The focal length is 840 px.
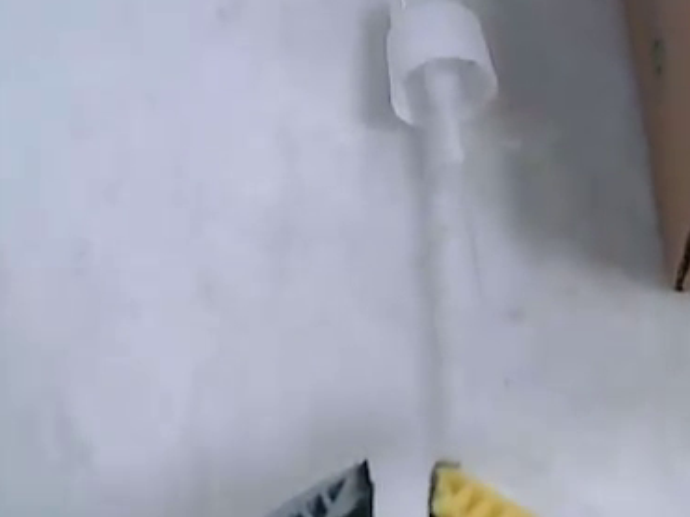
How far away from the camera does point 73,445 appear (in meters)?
0.175

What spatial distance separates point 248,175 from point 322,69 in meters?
0.031

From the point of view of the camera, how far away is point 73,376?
0.180 meters

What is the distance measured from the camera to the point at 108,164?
0.198m

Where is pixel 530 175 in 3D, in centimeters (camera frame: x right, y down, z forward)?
(4.0, -1.8, 18.2)

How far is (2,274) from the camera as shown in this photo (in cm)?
19.2

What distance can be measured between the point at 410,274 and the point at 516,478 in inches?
1.88

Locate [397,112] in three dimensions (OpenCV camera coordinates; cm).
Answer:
(1.2, -3.3, 19.2)

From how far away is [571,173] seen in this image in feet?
0.593

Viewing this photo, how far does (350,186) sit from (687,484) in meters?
0.093

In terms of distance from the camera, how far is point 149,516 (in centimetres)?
16.7

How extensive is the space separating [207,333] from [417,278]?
0.153 ft

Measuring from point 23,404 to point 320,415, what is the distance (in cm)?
6.2

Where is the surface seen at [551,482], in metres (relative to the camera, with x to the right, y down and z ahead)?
(0.040, 0.044, 0.160)

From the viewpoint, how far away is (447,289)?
0.178m

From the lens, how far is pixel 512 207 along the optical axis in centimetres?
18.0

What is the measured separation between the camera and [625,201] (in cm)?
17.7

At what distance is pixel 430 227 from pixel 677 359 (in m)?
0.059
